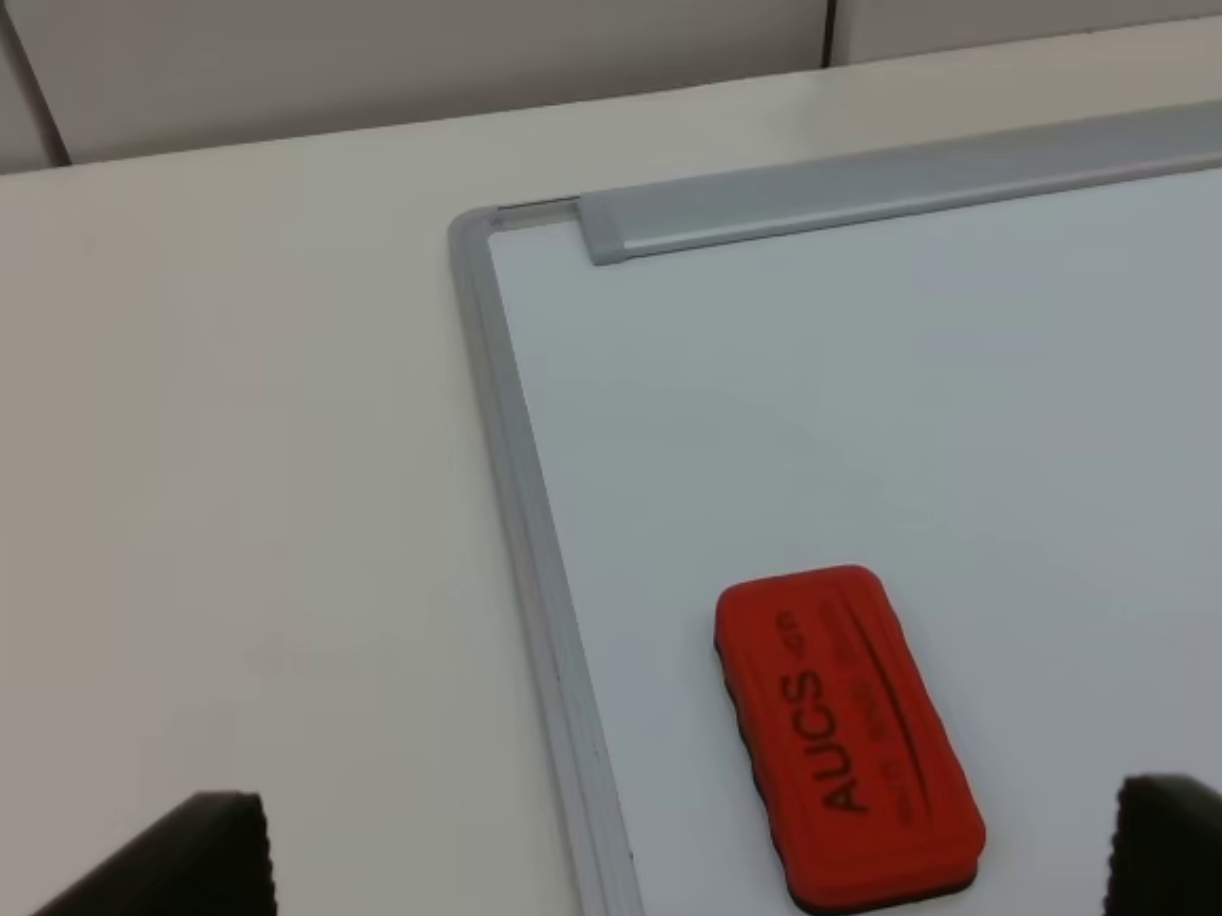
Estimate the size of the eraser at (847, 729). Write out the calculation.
True size ≈ 10.4 cm
Endpoints: (801, 575), (899, 902)
Apparent size = √((899 − 801)² + (902 − 575)²) = 341 px
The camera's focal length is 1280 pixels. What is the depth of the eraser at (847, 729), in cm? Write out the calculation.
Depth = focal length × true size ÷ apparent size = 1280 × 10.4 ÷ 341 = 39.0 cm
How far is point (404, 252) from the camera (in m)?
0.557
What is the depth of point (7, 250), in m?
0.563
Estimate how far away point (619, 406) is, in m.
0.494
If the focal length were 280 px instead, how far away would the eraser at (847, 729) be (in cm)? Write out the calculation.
Depth = focal length × true size ÷ apparent size = 280 × 10.4 ÷ 341 = 8.5 cm
